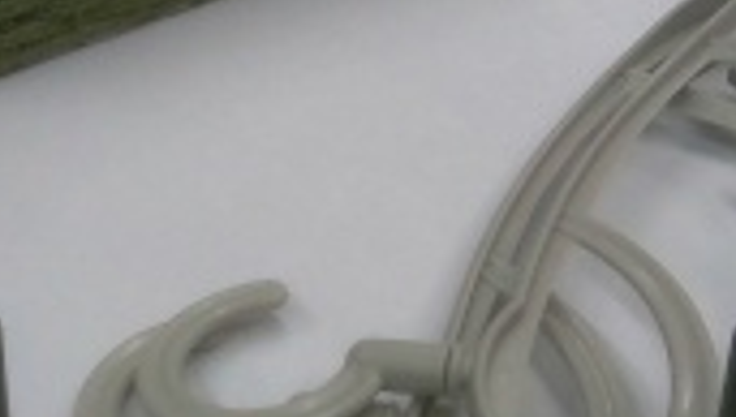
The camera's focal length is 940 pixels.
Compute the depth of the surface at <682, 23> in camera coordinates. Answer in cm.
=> 34 cm
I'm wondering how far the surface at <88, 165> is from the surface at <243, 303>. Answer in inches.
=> 4 in
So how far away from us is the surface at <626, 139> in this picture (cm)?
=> 29 cm
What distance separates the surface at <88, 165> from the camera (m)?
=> 0.31 m
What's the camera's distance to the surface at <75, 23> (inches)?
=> 14 in
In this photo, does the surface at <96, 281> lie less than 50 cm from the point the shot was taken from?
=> yes
